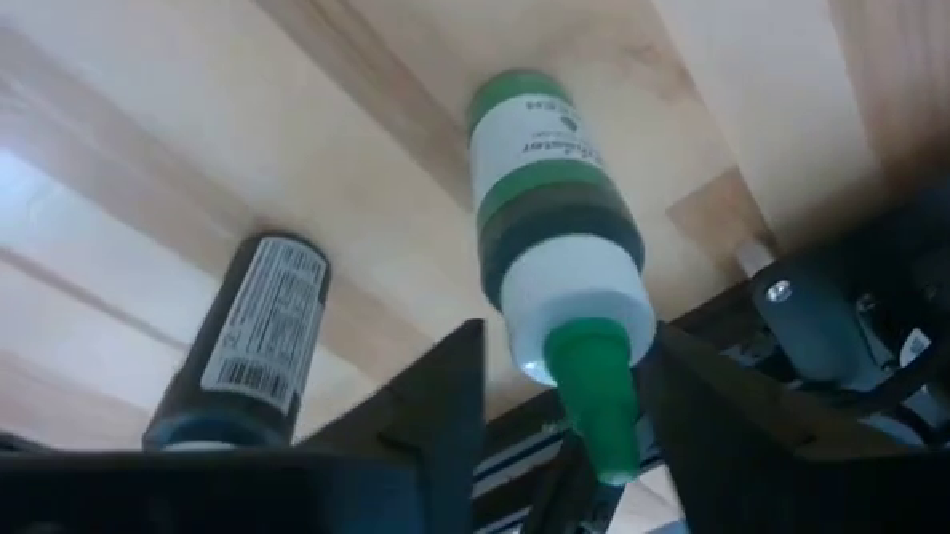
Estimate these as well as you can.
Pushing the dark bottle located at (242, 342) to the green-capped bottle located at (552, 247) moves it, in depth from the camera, closer
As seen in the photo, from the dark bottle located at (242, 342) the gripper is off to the right.
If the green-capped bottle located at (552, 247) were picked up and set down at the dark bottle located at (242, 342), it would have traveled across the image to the left.
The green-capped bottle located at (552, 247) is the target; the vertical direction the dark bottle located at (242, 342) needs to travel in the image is up.
